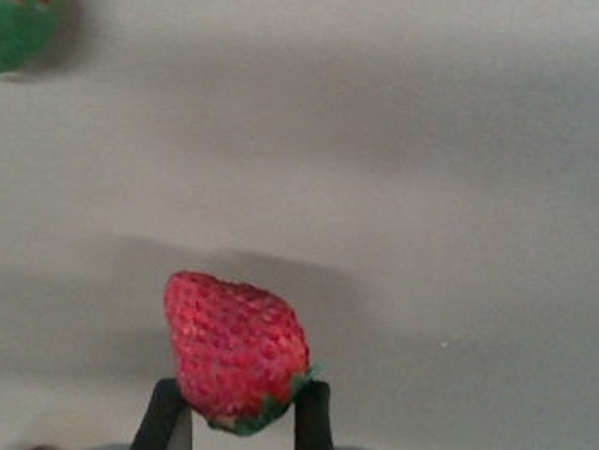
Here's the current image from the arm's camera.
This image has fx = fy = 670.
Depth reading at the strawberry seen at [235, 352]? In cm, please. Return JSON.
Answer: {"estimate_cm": 16}
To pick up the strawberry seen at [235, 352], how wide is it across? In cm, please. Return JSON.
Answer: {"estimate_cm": 3}
